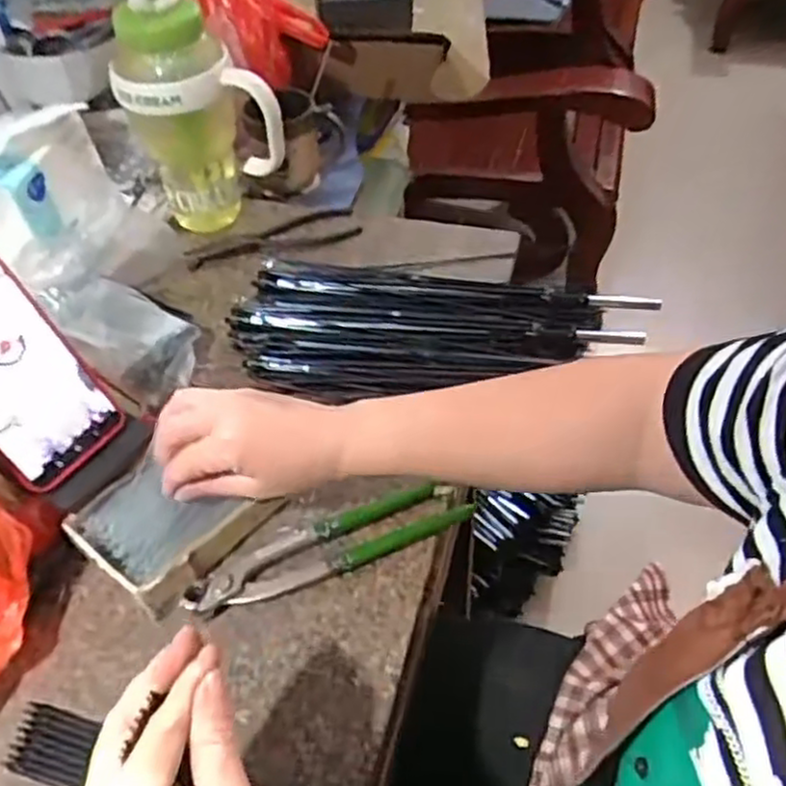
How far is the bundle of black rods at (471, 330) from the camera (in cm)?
61.8
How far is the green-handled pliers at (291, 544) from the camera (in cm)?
49.1
